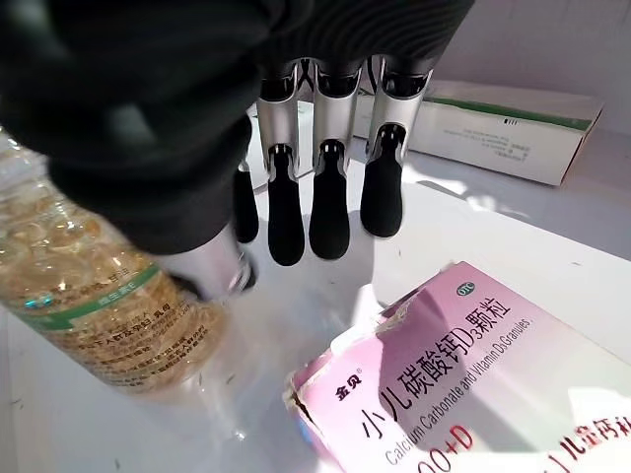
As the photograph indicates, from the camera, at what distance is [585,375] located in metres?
0.076

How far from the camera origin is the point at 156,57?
36 mm

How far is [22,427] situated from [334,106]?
0.536 ft

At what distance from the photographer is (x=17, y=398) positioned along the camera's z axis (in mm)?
118

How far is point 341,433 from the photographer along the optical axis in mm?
71

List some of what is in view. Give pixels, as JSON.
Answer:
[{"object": "dark ribbed cover", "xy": [149, 99]}]

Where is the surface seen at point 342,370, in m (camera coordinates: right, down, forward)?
(0.008, 0.035, 0.080)

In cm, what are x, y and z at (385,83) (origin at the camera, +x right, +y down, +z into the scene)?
(2.4, -5.0, 10.0)

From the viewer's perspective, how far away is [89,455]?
100 mm

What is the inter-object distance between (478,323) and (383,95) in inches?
3.10

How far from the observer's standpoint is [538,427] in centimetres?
6.8

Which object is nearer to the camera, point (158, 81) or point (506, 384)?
point (158, 81)

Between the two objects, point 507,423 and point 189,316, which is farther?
point 189,316

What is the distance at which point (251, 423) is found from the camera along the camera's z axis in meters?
0.101

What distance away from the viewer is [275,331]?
0.125m

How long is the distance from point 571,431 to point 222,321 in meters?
0.112

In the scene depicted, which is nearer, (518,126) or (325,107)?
(325,107)

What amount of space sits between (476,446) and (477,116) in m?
0.186
